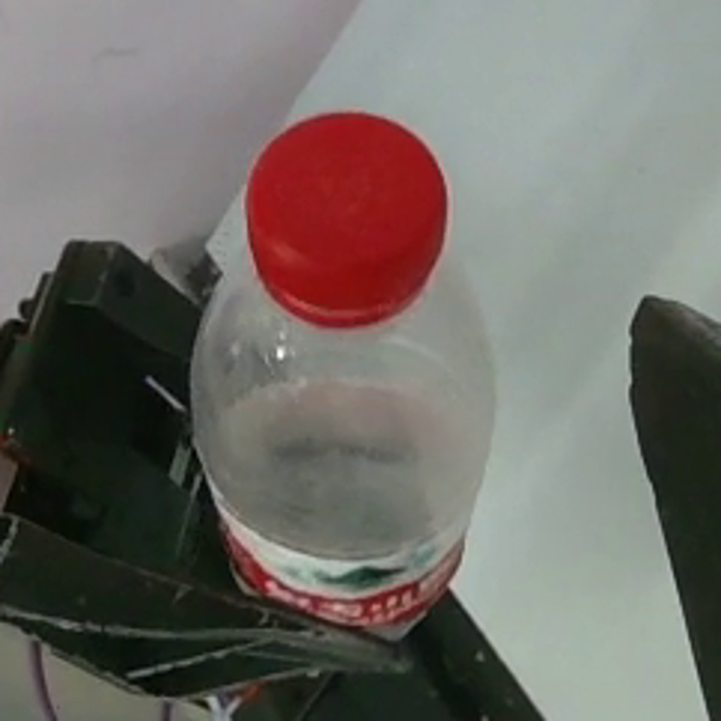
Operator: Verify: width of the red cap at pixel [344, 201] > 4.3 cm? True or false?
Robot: False.
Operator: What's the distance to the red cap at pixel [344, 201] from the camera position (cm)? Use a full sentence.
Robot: Relative to the camera, the red cap at pixel [344, 201] sits at a depth of 19.1 cm.
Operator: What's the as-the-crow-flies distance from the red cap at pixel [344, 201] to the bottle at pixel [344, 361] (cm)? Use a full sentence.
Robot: A string stretched from the red cap at pixel [344, 201] to the bottle at pixel [344, 361] would measure 4.6 cm.
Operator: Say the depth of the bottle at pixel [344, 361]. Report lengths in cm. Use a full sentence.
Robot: The distance from the camera to the bottle at pixel [344, 361] is 22.4 cm.
